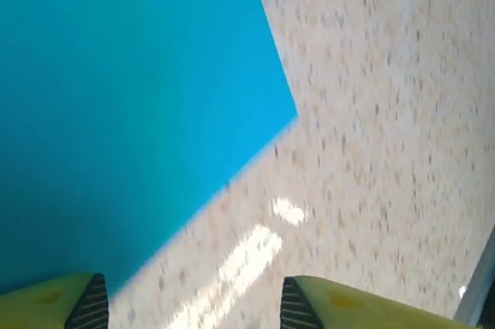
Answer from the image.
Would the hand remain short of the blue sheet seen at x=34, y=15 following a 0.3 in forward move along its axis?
yes
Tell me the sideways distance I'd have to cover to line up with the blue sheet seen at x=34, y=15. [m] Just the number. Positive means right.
-0.030
